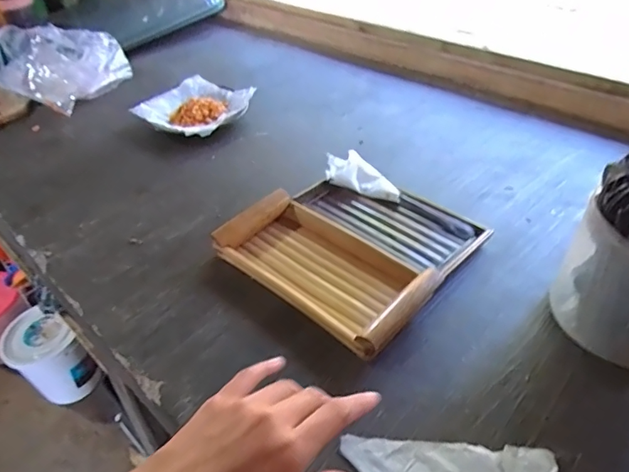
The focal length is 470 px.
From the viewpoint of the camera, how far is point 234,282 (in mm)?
540

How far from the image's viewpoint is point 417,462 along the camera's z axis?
1.325ft

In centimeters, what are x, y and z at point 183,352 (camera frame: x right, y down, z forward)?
(-13.8, 12.2, 48.0)

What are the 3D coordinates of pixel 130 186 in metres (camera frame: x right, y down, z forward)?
(-0.287, -0.077, 0.706)

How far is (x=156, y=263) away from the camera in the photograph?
583 mm

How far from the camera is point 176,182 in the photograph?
27.89 inches

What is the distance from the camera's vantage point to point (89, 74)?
924 millimetres

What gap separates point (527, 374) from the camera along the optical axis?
0.47 metres

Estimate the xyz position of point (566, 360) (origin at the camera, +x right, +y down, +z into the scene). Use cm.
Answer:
(24.9, 12.4, 48.8)

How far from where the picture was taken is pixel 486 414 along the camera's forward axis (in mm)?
440

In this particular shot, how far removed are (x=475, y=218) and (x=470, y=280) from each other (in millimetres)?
128

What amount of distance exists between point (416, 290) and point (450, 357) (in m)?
0.07

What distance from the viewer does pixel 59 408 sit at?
4.770ft

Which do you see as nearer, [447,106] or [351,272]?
[351,272]

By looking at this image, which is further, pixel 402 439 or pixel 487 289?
pixel 487 289

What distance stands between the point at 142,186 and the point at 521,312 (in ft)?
1.80

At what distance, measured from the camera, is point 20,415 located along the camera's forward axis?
4.671 feet

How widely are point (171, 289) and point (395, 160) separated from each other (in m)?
0.40

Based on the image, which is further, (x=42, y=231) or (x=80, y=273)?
(x=42, y=231)

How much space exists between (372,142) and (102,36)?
24.62 inches

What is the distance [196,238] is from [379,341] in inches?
11.61

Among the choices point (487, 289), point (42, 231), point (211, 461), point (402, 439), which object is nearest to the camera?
point (211, 461)

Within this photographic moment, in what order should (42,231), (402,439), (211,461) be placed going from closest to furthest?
(211,461) < (402,439) < (42,231)
